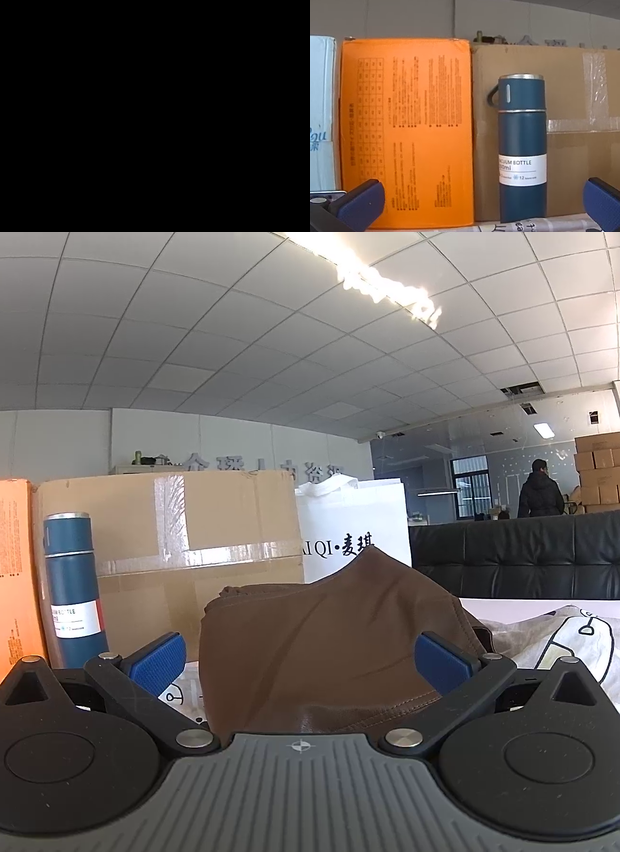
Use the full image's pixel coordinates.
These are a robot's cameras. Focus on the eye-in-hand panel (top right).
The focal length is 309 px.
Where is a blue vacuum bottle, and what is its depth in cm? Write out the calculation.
Position in the image: (521, 149)
Endpoints: (499, 149), (546, 146)
Size in pixels = √((546 − 499)² + (149 − 146)²) = 47 px
Real size ≈ 6.0 cm
Depth = focal length × real size / size in pixels = 309 × 6.0 / 47 = 39.4 cm
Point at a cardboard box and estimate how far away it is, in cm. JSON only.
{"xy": [607, 128], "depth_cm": 48.1}
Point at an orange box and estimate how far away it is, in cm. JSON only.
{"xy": [406, 132], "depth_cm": 41.9}
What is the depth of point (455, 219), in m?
0.416
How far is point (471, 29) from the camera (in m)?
3.939
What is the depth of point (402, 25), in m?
3.726
